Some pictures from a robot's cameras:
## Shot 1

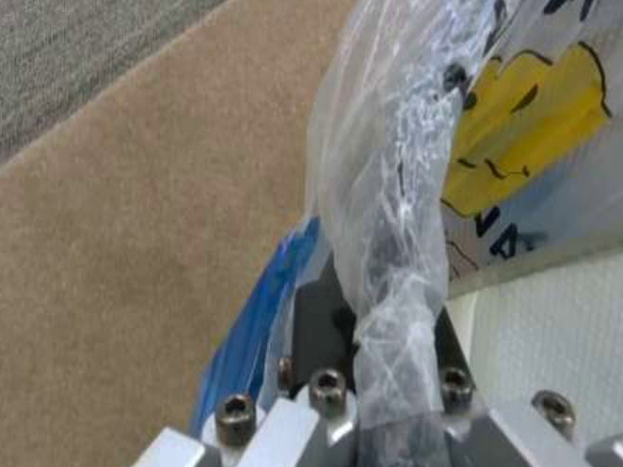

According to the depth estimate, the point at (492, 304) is twenty-one centimetres from the camera.
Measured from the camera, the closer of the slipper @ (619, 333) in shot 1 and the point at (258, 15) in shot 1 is the slipper @ (619, 333) in shot 1.
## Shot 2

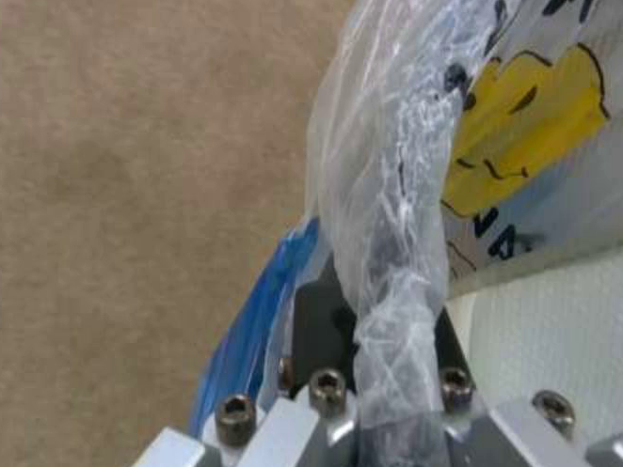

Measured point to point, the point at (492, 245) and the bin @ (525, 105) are six centimetres apart.
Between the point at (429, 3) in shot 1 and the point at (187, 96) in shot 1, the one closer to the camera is the point at (429, 3) in shot 1.
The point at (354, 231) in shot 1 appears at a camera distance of eleven centimetres.
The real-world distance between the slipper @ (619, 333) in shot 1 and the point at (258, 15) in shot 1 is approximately fifty-two centimetres.
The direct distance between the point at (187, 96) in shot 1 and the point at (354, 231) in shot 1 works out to forty-six centimetres.
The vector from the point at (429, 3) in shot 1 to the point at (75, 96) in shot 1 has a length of forty-seven centimetres.
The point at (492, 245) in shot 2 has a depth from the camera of twenty-one centimetres.
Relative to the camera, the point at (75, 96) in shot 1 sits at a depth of forty-nine centimetres.
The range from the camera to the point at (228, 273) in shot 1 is forty-seven centimetres.
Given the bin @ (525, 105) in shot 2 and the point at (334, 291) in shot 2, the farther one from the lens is the bin @ (525, 105) in shot 2.
